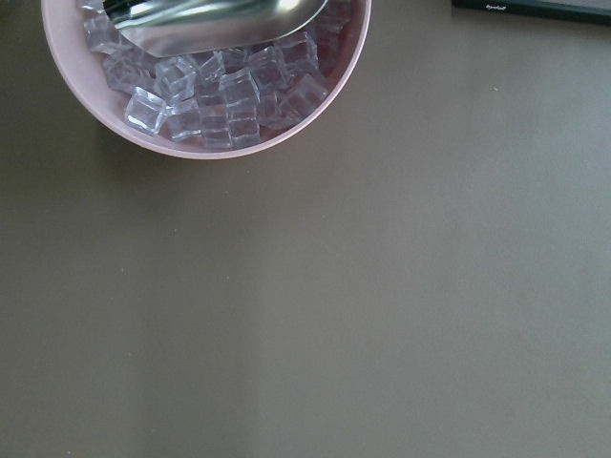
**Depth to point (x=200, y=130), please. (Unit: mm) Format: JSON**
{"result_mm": 315}

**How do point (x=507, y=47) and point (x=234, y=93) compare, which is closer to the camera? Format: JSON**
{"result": "point (x=234, y=93)"}

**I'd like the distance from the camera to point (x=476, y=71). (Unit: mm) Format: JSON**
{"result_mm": 364}

